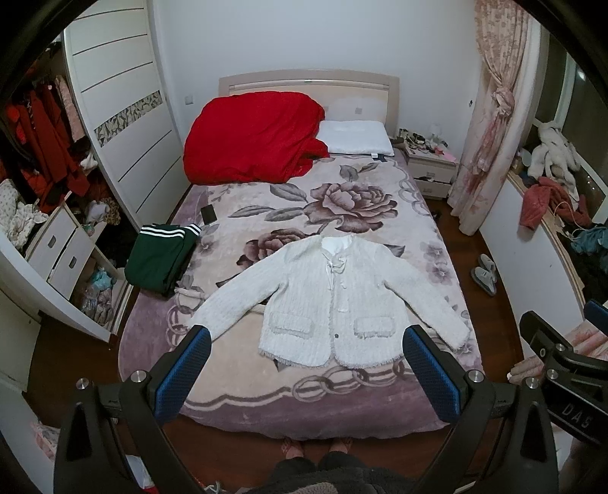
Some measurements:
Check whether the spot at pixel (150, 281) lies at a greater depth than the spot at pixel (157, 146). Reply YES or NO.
NO
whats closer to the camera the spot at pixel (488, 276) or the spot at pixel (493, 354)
the spot at pixel (493, 354)
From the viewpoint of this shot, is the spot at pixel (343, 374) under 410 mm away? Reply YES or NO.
NO
